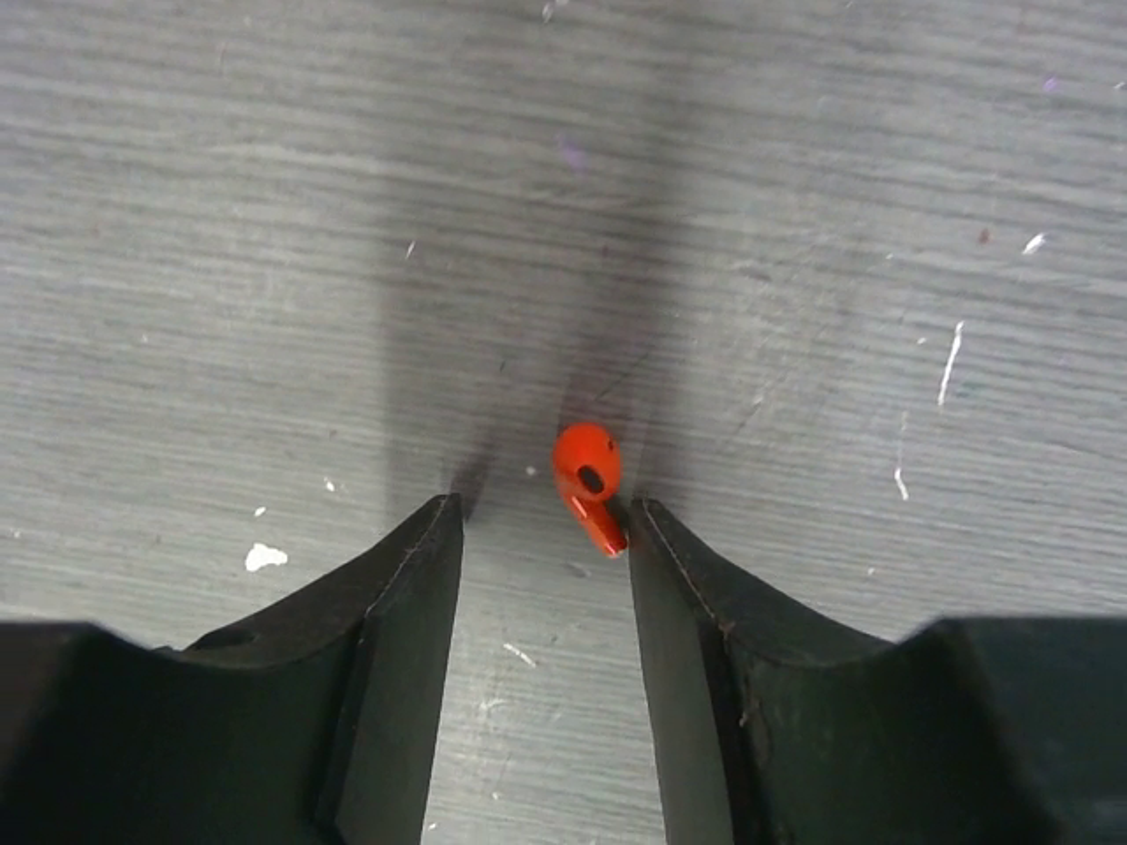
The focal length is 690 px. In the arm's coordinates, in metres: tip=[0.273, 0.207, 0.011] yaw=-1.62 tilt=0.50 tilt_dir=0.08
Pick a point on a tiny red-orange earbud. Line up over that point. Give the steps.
Tiny red-orange earbud: pixel (589, 474)
Spot straight below the gripper: (544, 509)
Error right in the picture ≈ 0.009 m
Error up in the picture ≈ 0.010 m
Picture right, in the arm's axes = (cos(yaw), sin(yaw)) = (cos(-1.62), sin(-1.62)) = (-0.049, -0.999)
Picture up, in the arm's axes = (-sin(yaw), cos(yaw)) = (0.999, -0.049)
Move = error right × picture right + error up × picture up = 0.009 × (-0.049, -0.999) + 0.010 × (0.999, -0.049) = (0.010, -0.009) m
Target = tip + move = (0.273, 0.207) + (0.010, -0.009) = (0.283, 0.198) m
Distance to move = √(0.010² + (-0.009)²) = 0.013 m
Lined up before the move (within 0.02 m)? 0.013 < 0.02, so yes
